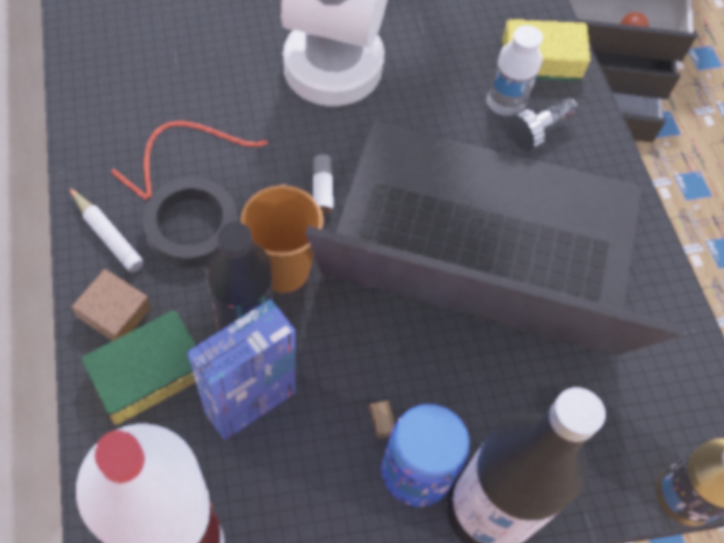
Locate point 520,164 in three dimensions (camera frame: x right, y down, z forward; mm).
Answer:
(181, -124, 1013)

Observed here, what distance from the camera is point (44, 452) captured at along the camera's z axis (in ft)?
3.753

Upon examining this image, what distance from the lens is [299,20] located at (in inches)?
37.46

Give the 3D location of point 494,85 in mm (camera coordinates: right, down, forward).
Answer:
(156, -221, 1035)

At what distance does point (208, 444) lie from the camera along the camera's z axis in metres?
0.842

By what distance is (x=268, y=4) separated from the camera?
1.127m

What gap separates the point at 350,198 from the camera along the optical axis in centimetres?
97.5

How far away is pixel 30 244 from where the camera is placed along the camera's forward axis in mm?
1238

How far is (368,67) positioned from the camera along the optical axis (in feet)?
3.407

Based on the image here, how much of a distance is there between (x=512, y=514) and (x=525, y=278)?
32.4cm

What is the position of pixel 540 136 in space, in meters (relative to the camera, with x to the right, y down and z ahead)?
(0.202, -0.155, 1.005)

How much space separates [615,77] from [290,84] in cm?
102.1

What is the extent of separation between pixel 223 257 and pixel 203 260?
18.2 centimetres

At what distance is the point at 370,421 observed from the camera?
0.866m

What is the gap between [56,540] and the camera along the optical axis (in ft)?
3.730
